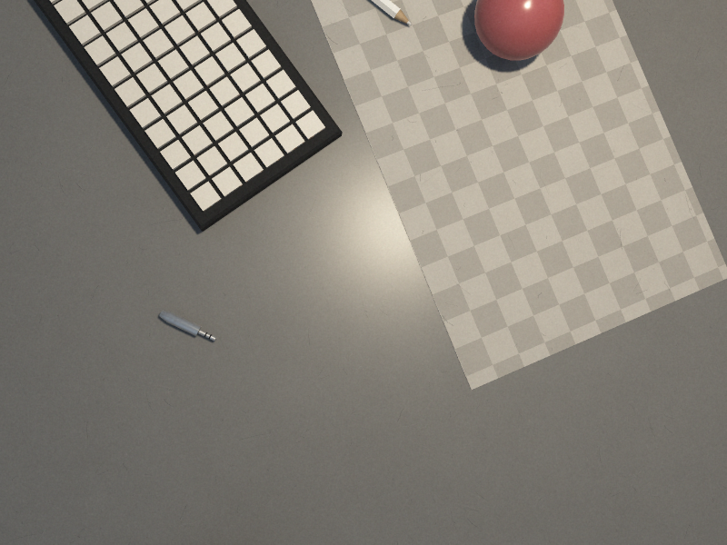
The image puts point (196,198) at a depth of 48.5 centimeters.
The estimated depth of the plug at (184,324) from the camera is 48.5 centimeters.
As the crow flies, point (196,198) to the plug at (184,324) is 9.3 centimeters.
Looking through the camera, point (341,505) is about 49.5 centimeters away.
